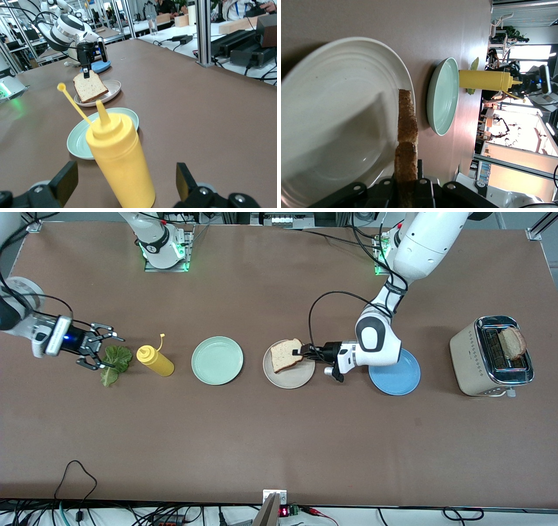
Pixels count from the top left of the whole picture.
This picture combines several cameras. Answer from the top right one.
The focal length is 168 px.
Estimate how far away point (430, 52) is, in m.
0.368
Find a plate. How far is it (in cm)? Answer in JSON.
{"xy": [332, 108], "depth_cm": 15.8}
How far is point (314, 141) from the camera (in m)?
0.144
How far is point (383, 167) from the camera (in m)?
0.244
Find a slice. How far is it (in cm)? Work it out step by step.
Location: (407, 130)
Endpoints: (396, 148), (417, 149)
Apparent size = sqrt((417 - 396)^2 + (149 - 148)^2) = 21 px
Physical size: about 1.6 cm
Depth = focal length * physical size / apparent size = 168 * 1.6 / 21 = 12.8 cm
